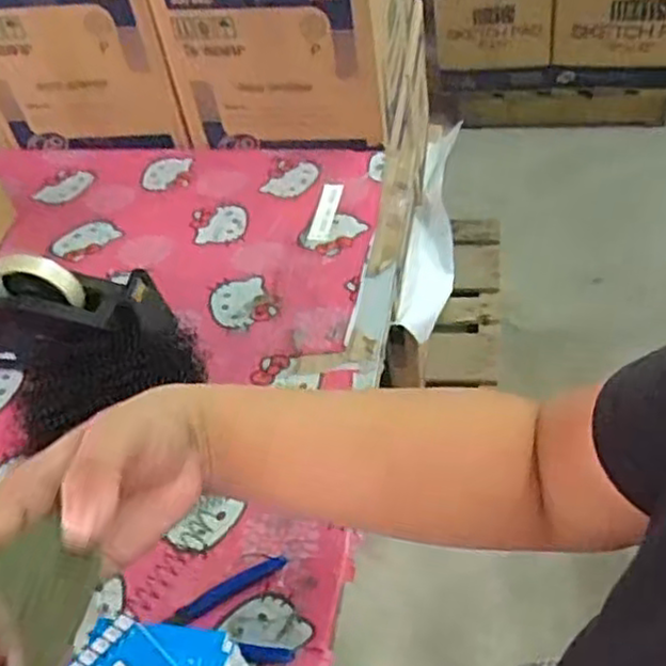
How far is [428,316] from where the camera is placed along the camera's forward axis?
1.311 m

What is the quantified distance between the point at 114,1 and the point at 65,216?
27.4cm

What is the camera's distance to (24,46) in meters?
1.016

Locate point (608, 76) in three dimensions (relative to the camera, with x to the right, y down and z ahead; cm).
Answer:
(80.5, -74.6, 210.9)

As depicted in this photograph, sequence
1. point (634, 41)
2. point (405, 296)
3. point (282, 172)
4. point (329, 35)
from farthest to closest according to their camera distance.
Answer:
point (634, 41), point (405, 296), point (282, 172), point (329, 35)

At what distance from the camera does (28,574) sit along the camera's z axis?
11.84 inches

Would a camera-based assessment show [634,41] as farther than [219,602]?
Yes

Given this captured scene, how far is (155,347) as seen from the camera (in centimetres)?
76.7

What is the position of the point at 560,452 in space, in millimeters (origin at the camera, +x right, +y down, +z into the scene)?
(124, 64, 394)

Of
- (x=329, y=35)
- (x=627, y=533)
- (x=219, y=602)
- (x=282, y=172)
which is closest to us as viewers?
(x=627, y=533)

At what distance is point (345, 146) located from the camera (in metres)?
1.046

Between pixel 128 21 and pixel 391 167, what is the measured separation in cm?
37.3

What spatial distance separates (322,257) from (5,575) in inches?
25.16

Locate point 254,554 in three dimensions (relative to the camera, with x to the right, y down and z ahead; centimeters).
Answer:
(-6.3, 18.7, 64.7)

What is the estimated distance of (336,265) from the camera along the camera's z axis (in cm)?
88.4

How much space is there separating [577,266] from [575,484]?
5.042 feet

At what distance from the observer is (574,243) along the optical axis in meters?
1.863

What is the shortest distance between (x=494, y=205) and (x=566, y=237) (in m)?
0.201

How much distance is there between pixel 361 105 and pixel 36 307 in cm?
48.8

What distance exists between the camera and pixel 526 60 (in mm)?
2087

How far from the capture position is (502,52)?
207.7 cm

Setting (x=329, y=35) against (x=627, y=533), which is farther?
(x=329, y=35)

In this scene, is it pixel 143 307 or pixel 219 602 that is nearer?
pixel 219 602
